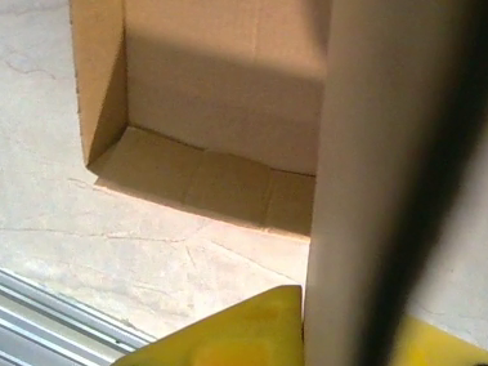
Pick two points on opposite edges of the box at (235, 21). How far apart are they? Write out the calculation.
Physical size ≈ 12.8 cm
Edges: (72, 21), (328, 21)
Apparent size = 328 − 72 = 256 px
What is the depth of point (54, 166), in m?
0.321
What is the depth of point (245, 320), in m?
0.076
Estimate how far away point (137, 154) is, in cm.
29.4
